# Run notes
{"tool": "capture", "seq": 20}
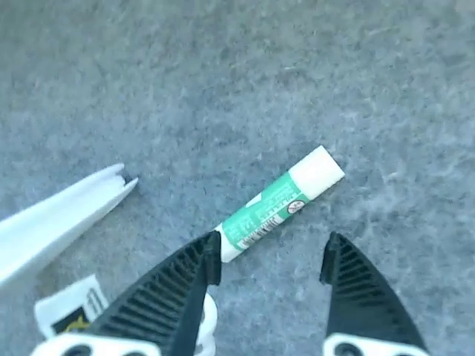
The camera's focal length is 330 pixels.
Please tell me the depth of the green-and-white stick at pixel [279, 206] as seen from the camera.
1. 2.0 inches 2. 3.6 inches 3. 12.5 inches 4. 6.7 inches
4.
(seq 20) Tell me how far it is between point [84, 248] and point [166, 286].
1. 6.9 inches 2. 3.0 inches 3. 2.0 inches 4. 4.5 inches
1.
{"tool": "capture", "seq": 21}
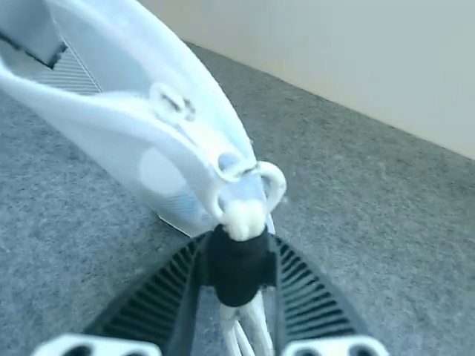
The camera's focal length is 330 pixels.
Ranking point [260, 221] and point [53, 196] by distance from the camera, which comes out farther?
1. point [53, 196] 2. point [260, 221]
1.
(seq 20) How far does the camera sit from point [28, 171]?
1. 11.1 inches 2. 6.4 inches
1.
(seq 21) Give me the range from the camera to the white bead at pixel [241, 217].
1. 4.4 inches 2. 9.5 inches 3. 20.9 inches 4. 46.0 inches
1.
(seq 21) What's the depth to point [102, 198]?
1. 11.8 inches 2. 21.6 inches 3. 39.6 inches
1.
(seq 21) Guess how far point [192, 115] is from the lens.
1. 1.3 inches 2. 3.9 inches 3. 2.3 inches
2.
